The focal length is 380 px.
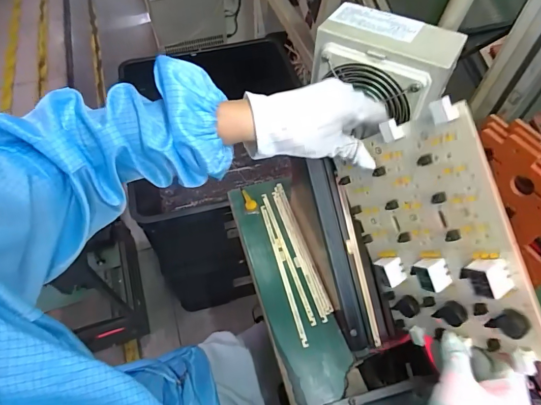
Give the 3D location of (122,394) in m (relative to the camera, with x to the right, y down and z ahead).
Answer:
(-0.112, 0.145, 0.283)

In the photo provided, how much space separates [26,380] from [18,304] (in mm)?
65

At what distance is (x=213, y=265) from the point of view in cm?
104.5

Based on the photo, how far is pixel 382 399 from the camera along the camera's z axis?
1.279 feet

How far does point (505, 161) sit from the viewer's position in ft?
1.34

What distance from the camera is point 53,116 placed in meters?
0.32

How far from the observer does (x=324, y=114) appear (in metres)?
0.33

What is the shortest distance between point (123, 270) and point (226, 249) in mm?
406

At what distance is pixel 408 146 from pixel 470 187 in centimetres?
6.2

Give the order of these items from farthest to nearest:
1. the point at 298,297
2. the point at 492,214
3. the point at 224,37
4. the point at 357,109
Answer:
the point at 224,37
the point at 298,297
the point at 357,109
the point at 492,214

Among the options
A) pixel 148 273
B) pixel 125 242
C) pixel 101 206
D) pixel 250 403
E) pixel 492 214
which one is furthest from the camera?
pixel 148 273

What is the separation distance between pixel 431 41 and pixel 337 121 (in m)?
0.18

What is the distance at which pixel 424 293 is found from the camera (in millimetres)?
382

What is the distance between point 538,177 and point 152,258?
49.30 inches

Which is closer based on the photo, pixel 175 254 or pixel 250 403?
pixel 250 403

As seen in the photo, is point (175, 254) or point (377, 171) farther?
point (175, 254)

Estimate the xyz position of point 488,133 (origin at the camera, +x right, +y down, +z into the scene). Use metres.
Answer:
(0.237, -0.075, 0.416)

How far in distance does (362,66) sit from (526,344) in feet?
0.99

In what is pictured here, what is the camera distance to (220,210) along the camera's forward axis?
32.14 inches

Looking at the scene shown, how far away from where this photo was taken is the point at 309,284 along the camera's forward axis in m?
0.51

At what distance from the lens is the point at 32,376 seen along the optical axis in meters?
0.24

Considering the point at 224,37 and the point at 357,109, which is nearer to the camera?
the point at 357,109

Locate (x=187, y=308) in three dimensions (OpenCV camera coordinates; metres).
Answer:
(-0.270, 0.348, 1.225)
